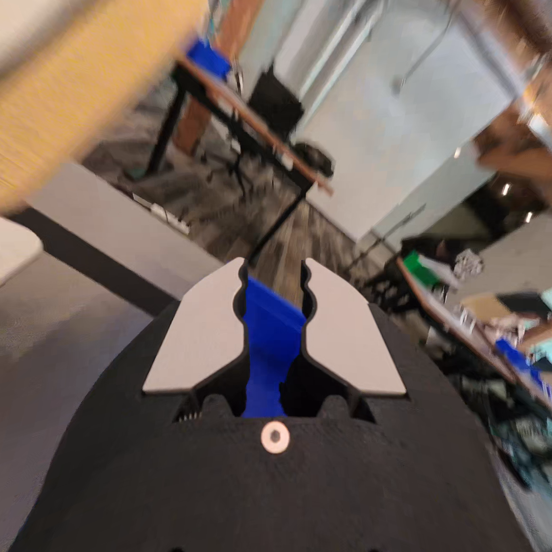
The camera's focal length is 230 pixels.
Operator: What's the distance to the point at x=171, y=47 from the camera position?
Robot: Looking through the camera, the point at x=171, y=47 is about 14 centimetres away.
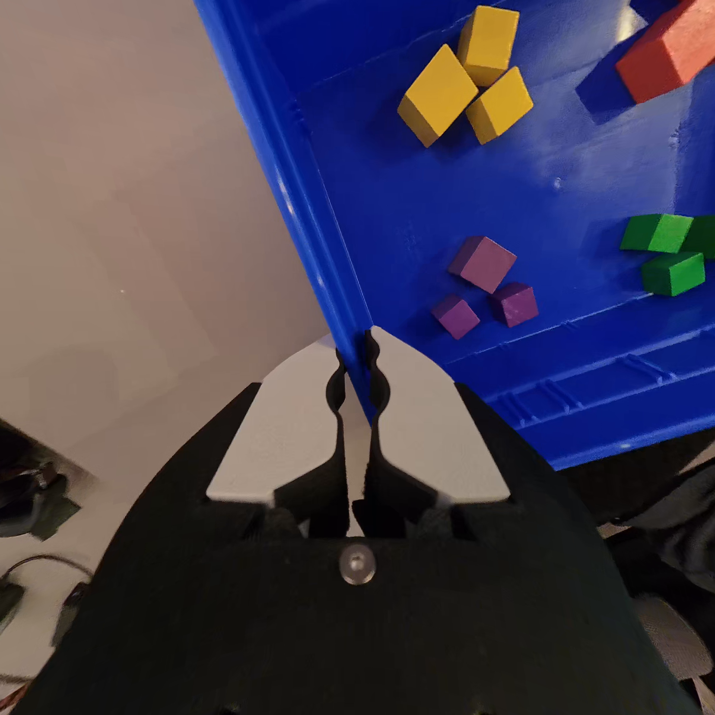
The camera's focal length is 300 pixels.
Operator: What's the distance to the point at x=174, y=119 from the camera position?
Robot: Looking through the camera, the point at x=174, y=119 is about 16 centimetres away.
